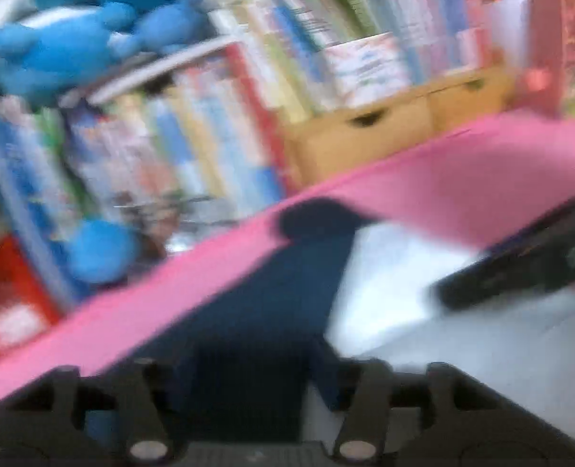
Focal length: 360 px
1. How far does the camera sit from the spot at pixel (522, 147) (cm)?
Roughly 37.2 centimetres.
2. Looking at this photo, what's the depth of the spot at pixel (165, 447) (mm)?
Around 57 millimetres.
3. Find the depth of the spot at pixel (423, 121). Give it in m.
I'd estimate 0.507 metres.
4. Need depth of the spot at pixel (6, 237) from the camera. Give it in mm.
330 millimetres from the camera.
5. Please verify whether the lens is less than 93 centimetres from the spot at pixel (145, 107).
yes
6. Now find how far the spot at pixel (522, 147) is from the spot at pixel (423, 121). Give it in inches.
Approximately 6.8 inches.
